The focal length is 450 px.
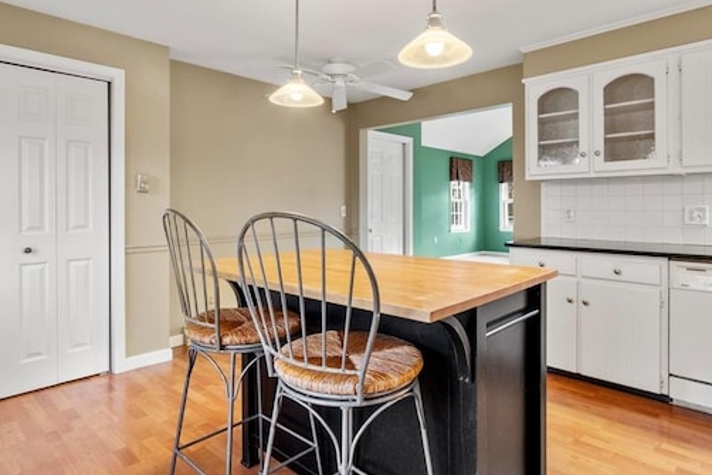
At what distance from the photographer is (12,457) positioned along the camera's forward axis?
218 cm

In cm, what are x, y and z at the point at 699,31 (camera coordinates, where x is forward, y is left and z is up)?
(268, -211, 126)

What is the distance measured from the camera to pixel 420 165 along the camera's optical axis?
7.35 m

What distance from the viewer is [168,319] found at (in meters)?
3.55

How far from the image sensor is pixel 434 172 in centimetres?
791

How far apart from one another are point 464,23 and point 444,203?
17.7ft

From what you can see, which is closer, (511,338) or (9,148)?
(511,338)

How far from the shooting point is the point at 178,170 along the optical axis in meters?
3.83

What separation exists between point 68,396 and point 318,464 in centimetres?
198

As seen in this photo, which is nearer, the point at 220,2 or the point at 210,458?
the point at 210,458

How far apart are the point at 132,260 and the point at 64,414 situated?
1.10 meters

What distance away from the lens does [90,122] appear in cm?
309

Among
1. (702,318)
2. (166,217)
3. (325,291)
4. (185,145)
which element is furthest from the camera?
(185,145)

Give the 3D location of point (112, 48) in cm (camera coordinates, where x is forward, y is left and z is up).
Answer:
(315, 172, 134)

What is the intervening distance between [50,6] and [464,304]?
3.14 meters

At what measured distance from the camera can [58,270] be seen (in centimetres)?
302

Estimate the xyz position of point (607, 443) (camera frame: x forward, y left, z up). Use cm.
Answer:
(224, -124, -100)

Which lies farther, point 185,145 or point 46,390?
point 185,145

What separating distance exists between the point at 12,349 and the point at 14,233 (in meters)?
0.72

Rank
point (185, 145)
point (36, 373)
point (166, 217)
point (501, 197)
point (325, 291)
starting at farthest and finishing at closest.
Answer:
point (501, 197), point (185, 145), point (36, 373), point (166, 217), point (325, 291)

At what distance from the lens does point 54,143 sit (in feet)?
9.65

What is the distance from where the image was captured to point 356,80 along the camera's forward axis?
3.55 metres

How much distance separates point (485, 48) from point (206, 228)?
2797 millimetres
